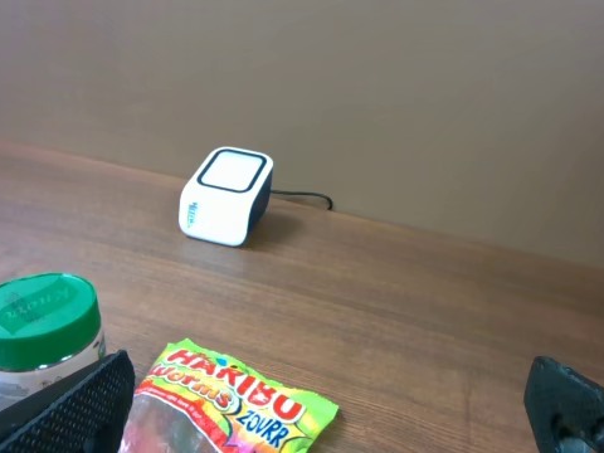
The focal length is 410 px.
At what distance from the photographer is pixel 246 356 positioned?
35.1 cm

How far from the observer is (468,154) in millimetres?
558

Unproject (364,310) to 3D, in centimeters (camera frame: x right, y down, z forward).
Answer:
(6.6, 8.8, 42.6)

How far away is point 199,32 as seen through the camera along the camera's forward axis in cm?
59.3

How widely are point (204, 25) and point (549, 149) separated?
1.669ft

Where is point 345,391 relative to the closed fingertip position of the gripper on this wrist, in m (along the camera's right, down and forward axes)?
(0.029, 0.099, 0.232)

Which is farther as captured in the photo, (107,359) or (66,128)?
(66,128)

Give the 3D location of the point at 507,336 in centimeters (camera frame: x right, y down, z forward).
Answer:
(21.5, 11.5, 41.0)

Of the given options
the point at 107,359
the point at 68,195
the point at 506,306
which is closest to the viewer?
the point at 107,359

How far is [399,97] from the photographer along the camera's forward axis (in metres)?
0.553

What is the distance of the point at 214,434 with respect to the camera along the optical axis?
0.255 meters

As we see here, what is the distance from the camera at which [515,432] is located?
0.999 ft

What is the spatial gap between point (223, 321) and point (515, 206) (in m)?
0.439

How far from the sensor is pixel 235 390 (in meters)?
0.284

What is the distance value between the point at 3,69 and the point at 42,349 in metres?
0.674

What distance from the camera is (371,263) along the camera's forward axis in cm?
51.4

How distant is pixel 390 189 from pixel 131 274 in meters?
0.373

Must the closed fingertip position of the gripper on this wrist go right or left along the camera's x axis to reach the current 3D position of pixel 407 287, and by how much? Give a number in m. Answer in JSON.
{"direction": "right", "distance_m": 0.118}

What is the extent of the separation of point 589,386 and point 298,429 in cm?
23.4

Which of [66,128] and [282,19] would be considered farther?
[66,128]

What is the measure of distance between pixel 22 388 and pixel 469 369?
13.30 inches

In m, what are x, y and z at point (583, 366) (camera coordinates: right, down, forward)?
(0.276, 0.138, 0.380)

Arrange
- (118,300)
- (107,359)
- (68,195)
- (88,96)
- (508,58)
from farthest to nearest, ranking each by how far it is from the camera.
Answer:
(88,96), (68,195), (508,58), (118,300), (107,359)

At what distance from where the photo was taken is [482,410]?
0.322 metres

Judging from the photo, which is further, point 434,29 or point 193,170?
point 193,170

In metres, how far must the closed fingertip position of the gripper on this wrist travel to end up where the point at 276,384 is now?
0.227

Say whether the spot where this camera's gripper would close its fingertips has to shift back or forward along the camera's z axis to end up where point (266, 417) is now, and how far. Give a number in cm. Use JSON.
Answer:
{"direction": "forward", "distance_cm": 17.9}
